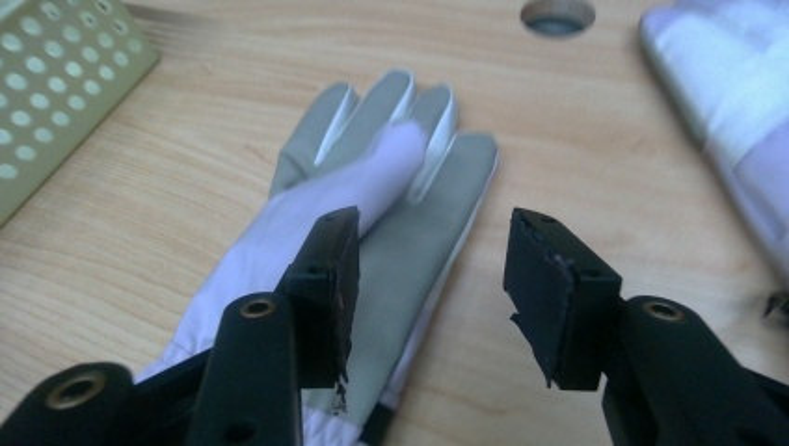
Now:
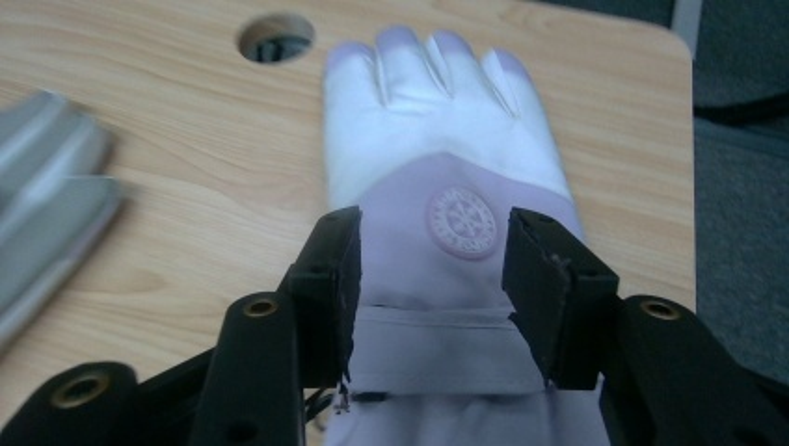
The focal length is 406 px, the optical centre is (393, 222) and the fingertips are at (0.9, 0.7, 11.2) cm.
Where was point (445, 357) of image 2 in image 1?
out of view
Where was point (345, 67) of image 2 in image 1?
[678, 27]
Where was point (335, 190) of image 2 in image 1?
[720, 133]
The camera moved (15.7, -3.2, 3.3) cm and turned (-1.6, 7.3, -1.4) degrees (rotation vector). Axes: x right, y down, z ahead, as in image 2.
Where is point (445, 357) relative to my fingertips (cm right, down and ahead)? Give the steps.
Match in image 1: out of view, so can't triangulate
Depth ~ 11.0 cm
Right of the camera = (x - centre x) * depth / focal length = (445 - 393) * 11.0 / 406 = 1.4 cm
Down from the camera = (y - centre y) * depth / focal length = (357 - 222) * 11.0 / 406 = 3.7 cm
From the fingertips = (right, down, depth) - fingertips = (1.4, 3.7, 11.0) - (0.9, 0.7, 11.2) = (0.5, 3.0, -0.2) cm
Would closing now pinch that exact spot? no
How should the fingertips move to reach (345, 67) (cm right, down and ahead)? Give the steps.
Match in image 1: (678, 27)
Lens distortion: small
Corrected for the turn = (678, 27) rotated by (1.6, -7.3, 1.4) degrees = (614, 34)
Shift in x = 614 - 345 = 269 px
Pixels from centre = 614 - 393 = 221 px
Depth = (focal length * move right - pixels from centre * move ahead) / shift = (406 * 15.7 - 221 * 3.3) / 269 = (6374.2 - 729.3) / 269 = 5644.9 / 269 = 21.0 cm
Right of the camera = (x - centre x) * depth / focal length = (345 - 393) * 21.0 / 406 = -2.5 cm
Down from the camera = (y - centre y) * depth / focal length = (67 - 222) * 21.0 / 406 = -8.0 cm
From the fingertips = (right, down, depth) - fingertips = (-2.5, -8.0, 21.0) - (0.9, 0.7, 11.2) = (-3.4, -8.7, 9.8) cm
Would closing now pinch that exact spot? no
